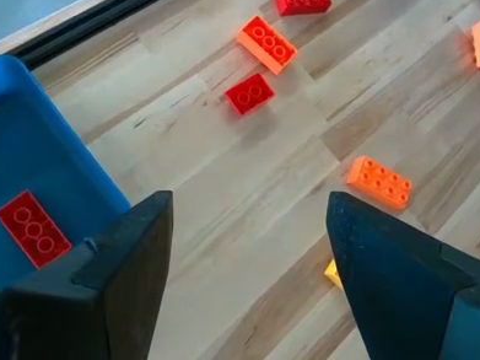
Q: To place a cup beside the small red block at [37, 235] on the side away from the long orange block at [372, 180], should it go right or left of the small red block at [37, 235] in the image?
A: Left.
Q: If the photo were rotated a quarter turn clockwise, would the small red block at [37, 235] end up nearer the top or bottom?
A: Top.
